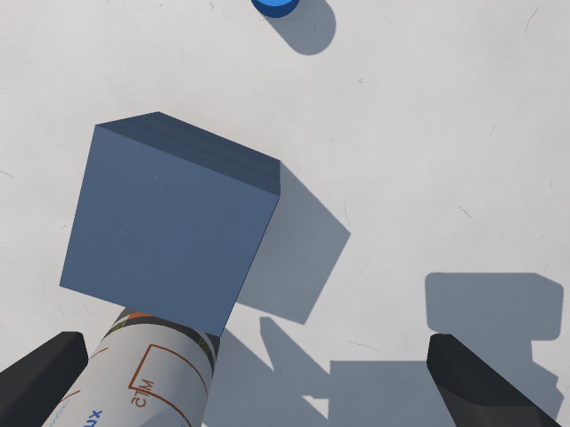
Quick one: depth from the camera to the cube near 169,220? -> 11 cm
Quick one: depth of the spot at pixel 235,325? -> 19 cm
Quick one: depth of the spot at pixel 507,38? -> 15 cm
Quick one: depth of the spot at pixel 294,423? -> 22 cm
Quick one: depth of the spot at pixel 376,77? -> 15 cm
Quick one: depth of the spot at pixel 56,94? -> 15 cm
